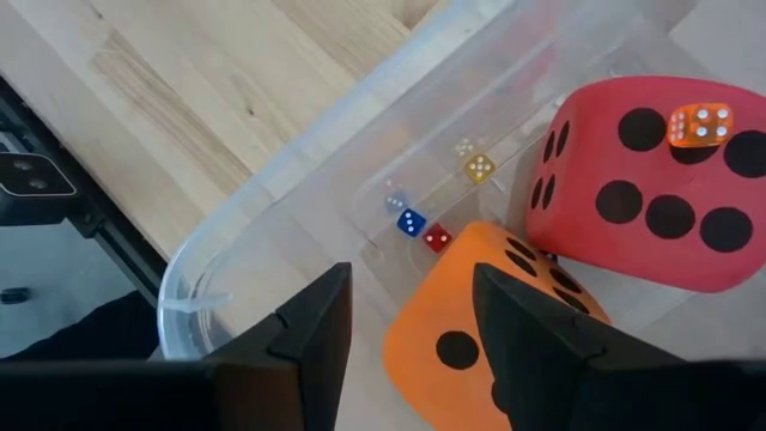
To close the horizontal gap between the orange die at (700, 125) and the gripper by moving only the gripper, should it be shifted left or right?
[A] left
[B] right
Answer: [B]
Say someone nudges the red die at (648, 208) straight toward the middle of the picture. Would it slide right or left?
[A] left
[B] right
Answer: [A]
